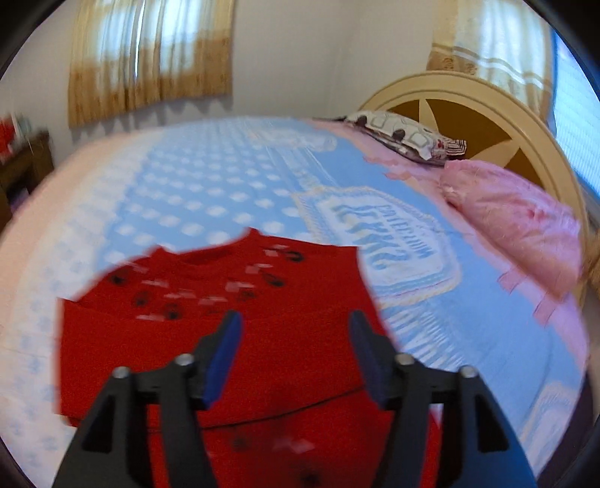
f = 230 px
- The point at (302, 111) and the point at (136, 154): which is further from the camera?
- the point at (302, 111)
- Point to a light blue printed sheet. (Use unknown if it's out of view.)
- (225, 180)
- Find the patterned pillow and give the pixel. (Use unknown if it's out of view.)
- (405, 135)
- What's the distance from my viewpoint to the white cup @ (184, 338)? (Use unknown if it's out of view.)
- unknown
- Guess how far the point at (407, 166) is from the lens.
- approximately 734 mm
